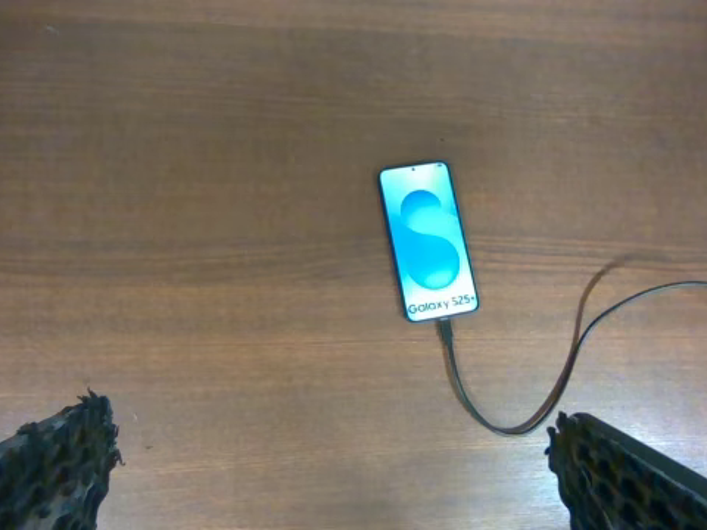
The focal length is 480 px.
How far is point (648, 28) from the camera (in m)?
0.571
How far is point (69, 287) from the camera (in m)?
0.443
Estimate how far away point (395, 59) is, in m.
0.523
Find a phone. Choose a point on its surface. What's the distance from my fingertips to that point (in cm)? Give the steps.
Where the fingertips would meet: pixel (337, 435), depth: about 9.5 cm
Phone: pixel (419, 198), depth: about 49.0 cm
Ahead = object depth - fingertip depth = 49.0 - 9.5 = 39.5 cm
Right of the fingertips: about 8.0 cm
Down from the fingertips: about -10.3 cm
Distance = sqrt(ahead^2 + right^2 + down^2) = sqrt(39.5^2 + 8.0^2 + (-10.3)^2) = 41.6 cm
